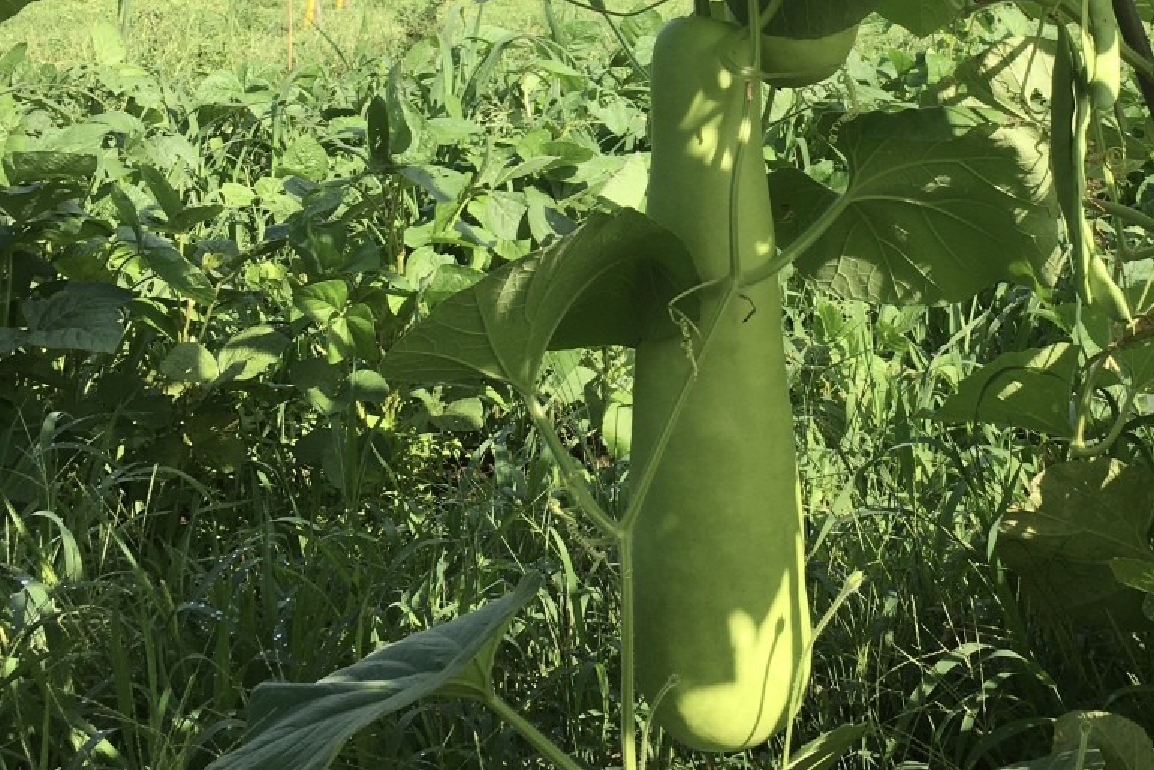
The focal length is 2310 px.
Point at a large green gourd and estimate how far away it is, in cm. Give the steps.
Location: (719, 424)
Edge pixels: (704, 18), (725, 748)
Size in pixels = sqrt((725 - 704)^2 + (748 - 18)^2) = 730 px
True size ≈ 42.0 cm
Distance = focal length * true size / size in pixels = 2310 * 42.0 / 730 = 132.9 cm
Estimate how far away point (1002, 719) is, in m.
1.97
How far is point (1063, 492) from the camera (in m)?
1.70
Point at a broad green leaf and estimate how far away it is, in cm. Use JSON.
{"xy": [359, 698], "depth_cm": 132.8}
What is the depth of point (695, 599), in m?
1.32
